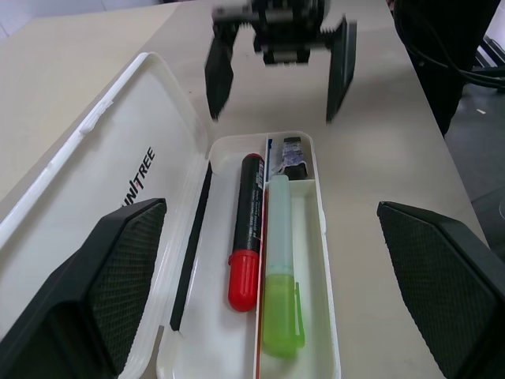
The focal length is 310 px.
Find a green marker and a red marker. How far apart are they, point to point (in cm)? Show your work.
Green marker: pixel (281, 339), depth ≈ 15.8 cm
Red marker: pixel (245, 258), depth ≈ 19.5 cm
Offset across the image ≈ 3.9 cm
Depth offset = 19.5 − 15.8 = 3.7 cm
Total distance = √(offset across the image² + depth offset²) = √(3.9² + 3.7²) = 5.4 cm
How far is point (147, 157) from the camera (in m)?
0.20
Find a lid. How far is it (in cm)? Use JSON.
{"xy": [139, 148], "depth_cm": 19.6}
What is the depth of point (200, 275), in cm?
20.8
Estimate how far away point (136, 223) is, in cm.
7.8
